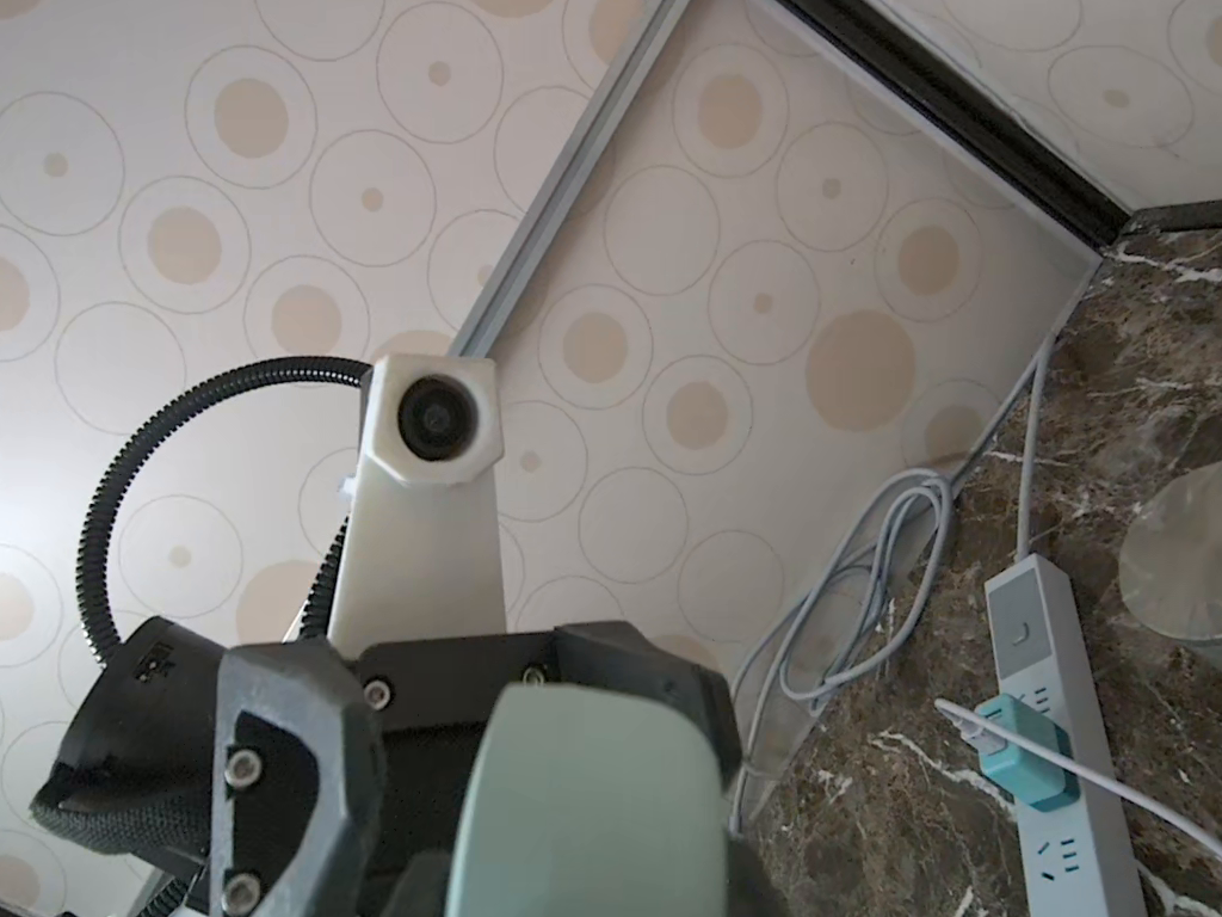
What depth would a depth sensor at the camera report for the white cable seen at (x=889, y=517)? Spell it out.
seventy-five centimetres
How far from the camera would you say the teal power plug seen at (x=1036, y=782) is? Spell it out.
forty-two centimetres
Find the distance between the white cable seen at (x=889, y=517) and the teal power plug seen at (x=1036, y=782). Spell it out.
thirty-five centimetres
